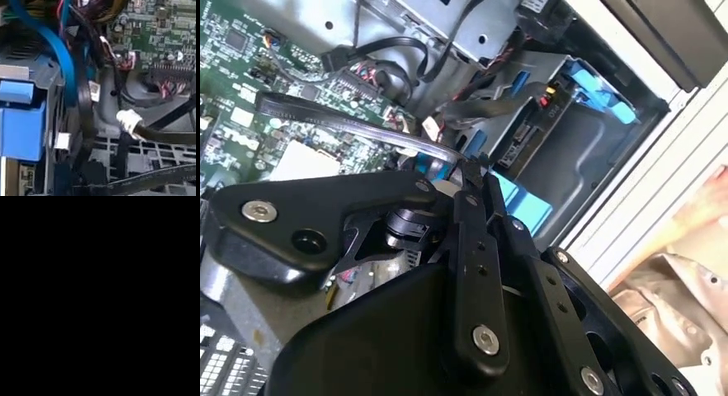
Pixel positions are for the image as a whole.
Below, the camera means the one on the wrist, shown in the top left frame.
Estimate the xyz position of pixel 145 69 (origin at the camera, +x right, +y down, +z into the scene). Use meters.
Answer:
(0.037, -0.023, 0.316)

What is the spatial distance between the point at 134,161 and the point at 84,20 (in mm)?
126

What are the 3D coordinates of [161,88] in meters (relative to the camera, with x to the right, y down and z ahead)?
(0.048, -0.008, 0.315)

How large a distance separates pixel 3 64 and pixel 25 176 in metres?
0.060

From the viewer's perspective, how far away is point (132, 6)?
0.301 m

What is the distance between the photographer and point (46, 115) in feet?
0.630

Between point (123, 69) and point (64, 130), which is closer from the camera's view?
point (64, 130)

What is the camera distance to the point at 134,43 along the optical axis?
12.22 inches

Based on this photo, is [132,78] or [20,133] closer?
[20,133]

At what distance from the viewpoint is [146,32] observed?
0.307 meters

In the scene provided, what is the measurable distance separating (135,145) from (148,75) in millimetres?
59

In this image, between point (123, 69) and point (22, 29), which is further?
point (123, 69)

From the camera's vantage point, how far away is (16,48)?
0.222 m

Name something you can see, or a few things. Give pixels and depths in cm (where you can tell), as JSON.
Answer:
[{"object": "blue ribbon cable", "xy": [58, 43]}, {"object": "disk", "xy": [12, 177], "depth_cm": 20.5}]

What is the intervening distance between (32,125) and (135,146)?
6.12 inches

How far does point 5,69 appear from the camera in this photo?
17.9cm

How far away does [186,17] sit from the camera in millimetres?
302

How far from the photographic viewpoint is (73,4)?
23.1 cm
